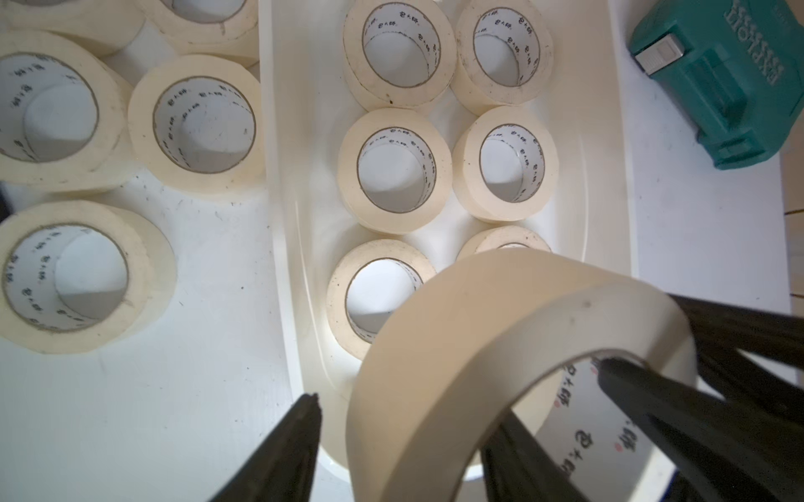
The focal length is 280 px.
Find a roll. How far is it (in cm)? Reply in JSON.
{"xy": [194, 107], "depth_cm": 27.3}
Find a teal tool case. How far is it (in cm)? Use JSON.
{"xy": [721, 51], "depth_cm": 35.4}
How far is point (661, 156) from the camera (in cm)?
39.2
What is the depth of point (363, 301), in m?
0.301
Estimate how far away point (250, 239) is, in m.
0.282
